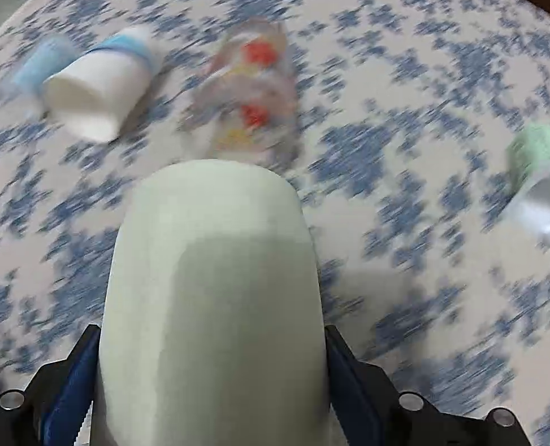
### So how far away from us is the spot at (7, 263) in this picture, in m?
Looks like 0.200 meters.

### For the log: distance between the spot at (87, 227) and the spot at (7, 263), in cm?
It's about 7.6 centimeters.

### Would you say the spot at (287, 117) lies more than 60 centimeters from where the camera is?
No.

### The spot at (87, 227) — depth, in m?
0.212 meters or so.

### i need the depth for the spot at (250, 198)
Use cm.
The spot at (250, 198) sits about 10.2 centimeters away.

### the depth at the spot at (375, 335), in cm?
I'd say 18.3 centimeters.

